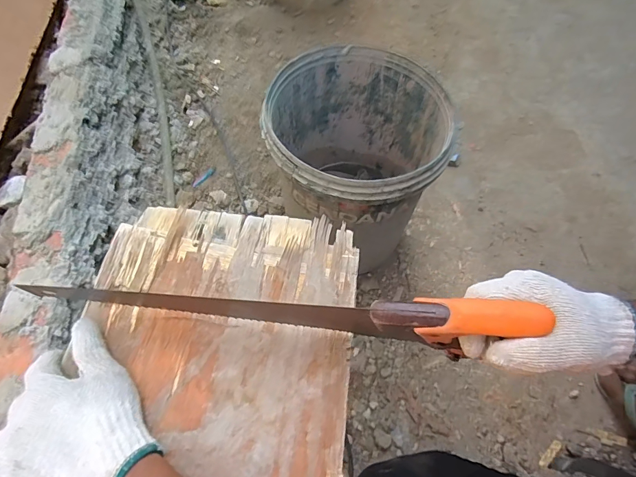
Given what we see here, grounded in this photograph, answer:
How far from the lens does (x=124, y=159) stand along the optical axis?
926 millimetres

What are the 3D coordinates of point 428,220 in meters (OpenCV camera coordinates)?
(0.273, -0.045, 0.930)

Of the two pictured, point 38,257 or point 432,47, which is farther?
point 432,47

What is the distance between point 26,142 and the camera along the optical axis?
84.1cm

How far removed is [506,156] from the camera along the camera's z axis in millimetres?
964

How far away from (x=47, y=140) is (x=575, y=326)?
909mm

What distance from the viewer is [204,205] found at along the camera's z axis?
968 mm

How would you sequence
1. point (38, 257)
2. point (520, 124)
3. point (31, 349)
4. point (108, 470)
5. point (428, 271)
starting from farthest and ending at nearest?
point (520, 124) → point (428, 271) → point (38, 257) → point (31, 349) → point (108, 470)

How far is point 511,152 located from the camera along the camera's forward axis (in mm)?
967

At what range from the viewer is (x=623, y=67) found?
94.5cm

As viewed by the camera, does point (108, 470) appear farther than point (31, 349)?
No

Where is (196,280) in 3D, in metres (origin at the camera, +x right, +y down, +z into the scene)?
(-0.142, 0.048, 0.474)

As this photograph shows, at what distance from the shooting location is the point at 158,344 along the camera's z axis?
0.441m

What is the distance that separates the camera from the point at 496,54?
3.588 ft

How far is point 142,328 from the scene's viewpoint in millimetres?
448

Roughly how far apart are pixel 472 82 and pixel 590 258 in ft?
1.939

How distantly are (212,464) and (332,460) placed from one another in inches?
4.45

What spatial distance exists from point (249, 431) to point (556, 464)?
0.454 meters

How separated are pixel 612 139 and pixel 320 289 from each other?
0.893m

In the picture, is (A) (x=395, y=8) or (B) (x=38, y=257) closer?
(B) (x=38, y=257)

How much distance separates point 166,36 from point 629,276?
1.474 m

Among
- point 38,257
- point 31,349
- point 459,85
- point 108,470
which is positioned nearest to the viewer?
point 108,470

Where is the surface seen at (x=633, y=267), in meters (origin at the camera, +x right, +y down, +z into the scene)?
(0.680, 0.062, 0.790)
